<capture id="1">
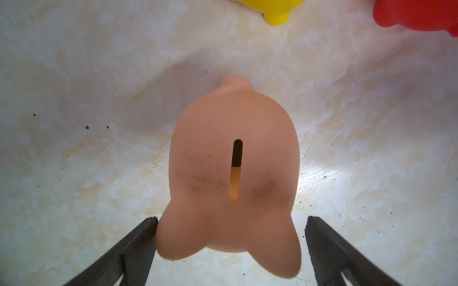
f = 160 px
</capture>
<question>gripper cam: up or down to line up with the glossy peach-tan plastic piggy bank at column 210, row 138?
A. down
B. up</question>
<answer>B. up</answer>
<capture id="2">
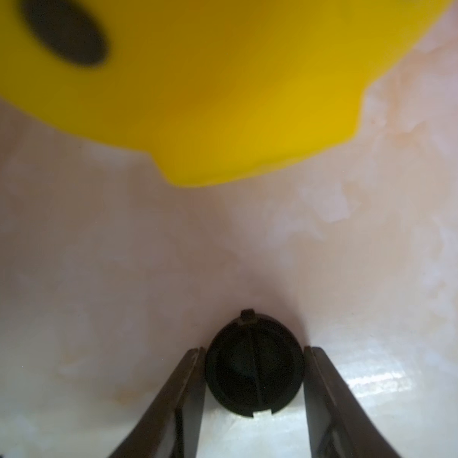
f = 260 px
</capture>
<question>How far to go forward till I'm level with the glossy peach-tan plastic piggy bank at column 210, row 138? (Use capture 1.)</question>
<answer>18 mm</answer>
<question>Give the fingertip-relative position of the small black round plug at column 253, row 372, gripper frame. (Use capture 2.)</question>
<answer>1 mm right / 0 mm down / 3 mm back</answer>
